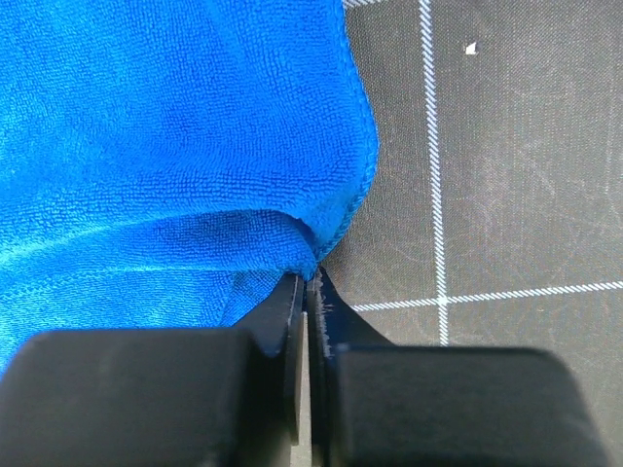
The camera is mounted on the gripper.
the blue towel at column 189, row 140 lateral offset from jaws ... 4 cm left.
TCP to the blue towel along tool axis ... 2 cm.
